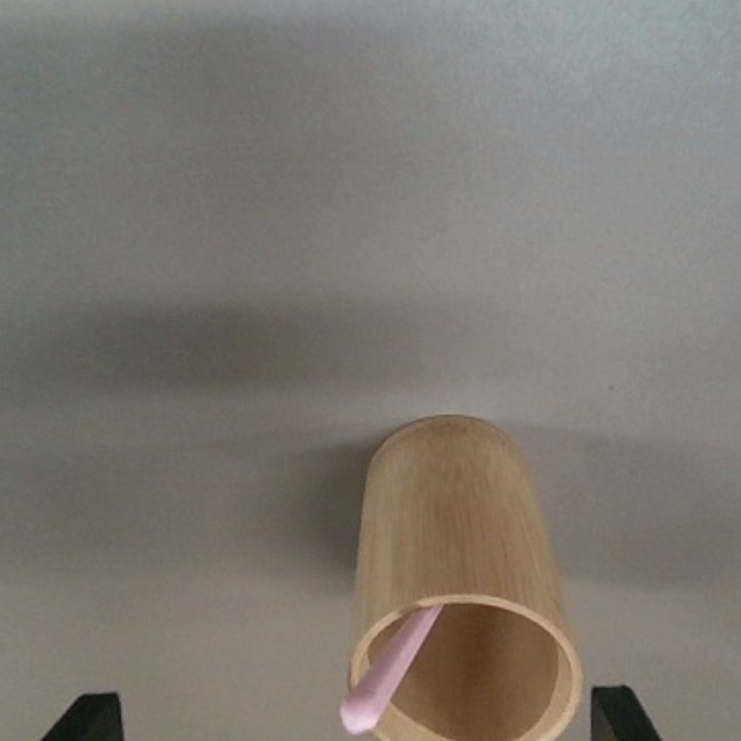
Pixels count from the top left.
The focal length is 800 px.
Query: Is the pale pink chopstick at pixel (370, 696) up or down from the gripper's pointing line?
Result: down
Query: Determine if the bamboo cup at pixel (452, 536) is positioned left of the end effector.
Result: No
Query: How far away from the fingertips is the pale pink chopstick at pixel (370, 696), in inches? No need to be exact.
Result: 4
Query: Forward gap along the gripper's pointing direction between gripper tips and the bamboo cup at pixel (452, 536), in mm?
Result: 118
